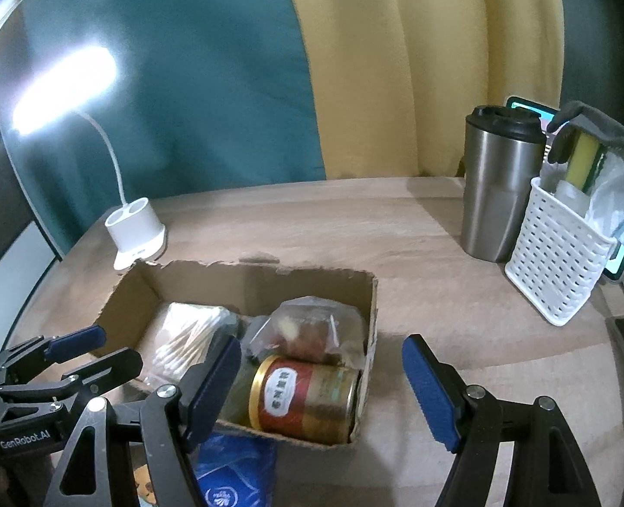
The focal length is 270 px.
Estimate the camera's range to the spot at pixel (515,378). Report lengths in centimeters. Around 16.0 cm
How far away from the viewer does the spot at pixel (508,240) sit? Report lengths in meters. Around 0.233 m
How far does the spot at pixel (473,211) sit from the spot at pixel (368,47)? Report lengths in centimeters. Around 26.0 cm
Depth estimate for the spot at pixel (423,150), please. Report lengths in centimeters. Around 40.0 cm
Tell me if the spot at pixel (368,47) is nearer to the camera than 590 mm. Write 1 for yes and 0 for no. 1
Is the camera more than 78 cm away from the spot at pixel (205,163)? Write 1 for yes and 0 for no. 0
